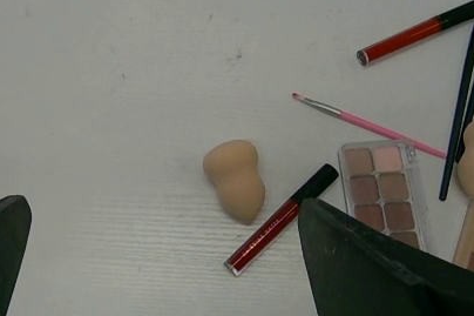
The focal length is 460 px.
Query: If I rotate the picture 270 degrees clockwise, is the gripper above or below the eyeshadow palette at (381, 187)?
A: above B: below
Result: B
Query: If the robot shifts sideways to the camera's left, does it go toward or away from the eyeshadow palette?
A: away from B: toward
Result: A
